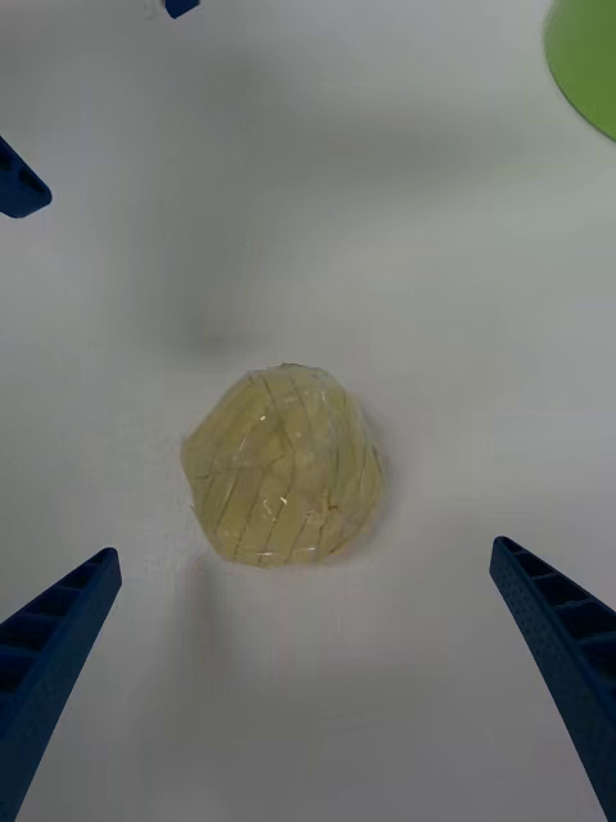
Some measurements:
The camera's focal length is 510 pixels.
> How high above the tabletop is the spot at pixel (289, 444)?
~6.2 cm.
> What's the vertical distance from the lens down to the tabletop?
~20.2 cm.
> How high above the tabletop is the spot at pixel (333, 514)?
~5.4 cm.
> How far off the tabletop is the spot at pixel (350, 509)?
~5.0 cm.
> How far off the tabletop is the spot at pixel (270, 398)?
~5.7 cm.
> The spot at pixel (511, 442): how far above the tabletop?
~0.0 cm.
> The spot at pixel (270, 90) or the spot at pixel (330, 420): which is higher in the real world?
The spot at pixel (330, 420).
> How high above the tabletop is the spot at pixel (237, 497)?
~5.2 cm.
